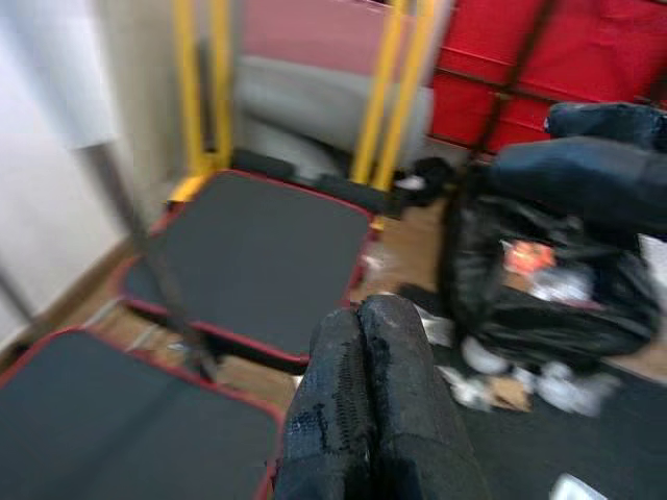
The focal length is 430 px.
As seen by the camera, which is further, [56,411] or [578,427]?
[578,427]

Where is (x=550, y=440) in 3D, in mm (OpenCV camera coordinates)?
(462, 417, 925)

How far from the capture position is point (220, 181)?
2.193 feet

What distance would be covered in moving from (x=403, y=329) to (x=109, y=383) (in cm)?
44.8

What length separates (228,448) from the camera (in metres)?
0.407

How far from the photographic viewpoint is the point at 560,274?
111.0cm

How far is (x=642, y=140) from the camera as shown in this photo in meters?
0.188

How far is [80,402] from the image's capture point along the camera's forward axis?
16.33 inches

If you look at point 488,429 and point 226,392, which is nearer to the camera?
point 226,392

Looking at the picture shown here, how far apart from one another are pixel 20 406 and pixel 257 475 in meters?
0.240

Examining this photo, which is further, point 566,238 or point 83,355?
point 566,238

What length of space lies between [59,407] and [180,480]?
14.2cm

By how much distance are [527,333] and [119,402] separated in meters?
0.856

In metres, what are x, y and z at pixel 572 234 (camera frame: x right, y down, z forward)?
(0.605, -0.041, 1.098)

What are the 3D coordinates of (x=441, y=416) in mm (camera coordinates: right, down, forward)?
(16, 25, 65)

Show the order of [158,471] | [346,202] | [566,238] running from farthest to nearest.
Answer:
[566,238], [346,202], [158,471]

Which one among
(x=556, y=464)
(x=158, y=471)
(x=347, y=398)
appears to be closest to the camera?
(x=347, y=398)

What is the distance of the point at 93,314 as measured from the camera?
1009 mm

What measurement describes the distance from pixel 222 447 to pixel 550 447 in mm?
799

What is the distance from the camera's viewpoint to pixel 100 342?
1.515 ft

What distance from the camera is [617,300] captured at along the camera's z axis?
103.7cm

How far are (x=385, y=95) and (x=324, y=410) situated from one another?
1.113 meters

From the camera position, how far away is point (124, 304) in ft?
1.696
